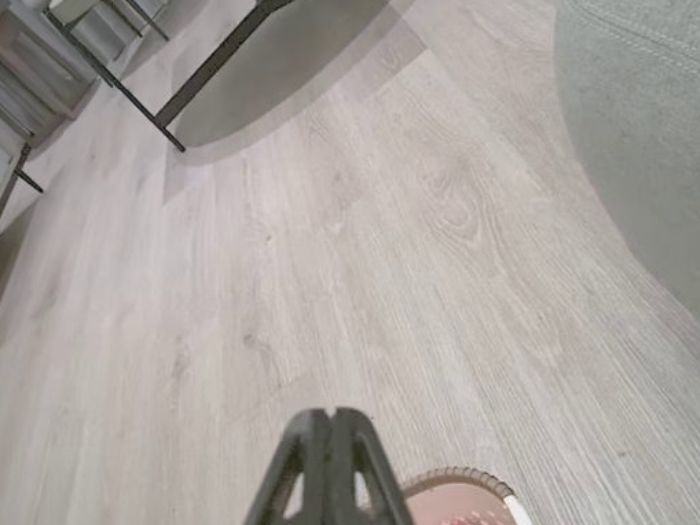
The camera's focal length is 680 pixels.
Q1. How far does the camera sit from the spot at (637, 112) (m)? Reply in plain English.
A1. Estimated at 0.38m.

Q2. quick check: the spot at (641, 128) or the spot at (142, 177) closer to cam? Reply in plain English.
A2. It looks like the spot at (641, 128) is nearer.

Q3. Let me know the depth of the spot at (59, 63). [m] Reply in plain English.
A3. 3.65m or so.

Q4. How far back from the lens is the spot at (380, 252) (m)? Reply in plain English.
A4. That's 1.01m.

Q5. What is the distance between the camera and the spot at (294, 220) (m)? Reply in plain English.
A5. It's about 1.24m away.

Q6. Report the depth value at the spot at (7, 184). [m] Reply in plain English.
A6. 2.62m, roughly.

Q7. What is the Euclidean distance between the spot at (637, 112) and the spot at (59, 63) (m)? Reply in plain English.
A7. roughly 3.81m

